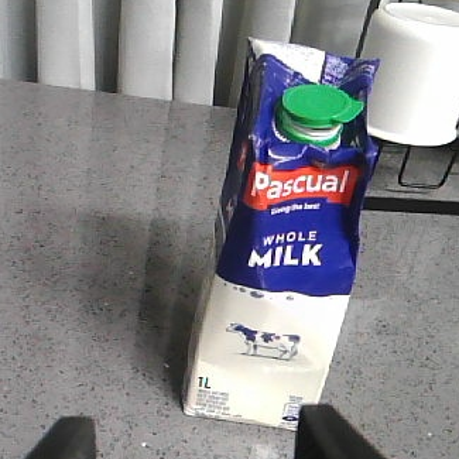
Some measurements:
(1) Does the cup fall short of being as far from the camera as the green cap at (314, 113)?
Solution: No
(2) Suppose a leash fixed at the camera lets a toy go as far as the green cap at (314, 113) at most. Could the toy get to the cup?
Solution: No
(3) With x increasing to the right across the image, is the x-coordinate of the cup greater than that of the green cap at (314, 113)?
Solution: Yes
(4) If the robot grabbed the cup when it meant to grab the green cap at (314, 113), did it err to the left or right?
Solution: Right
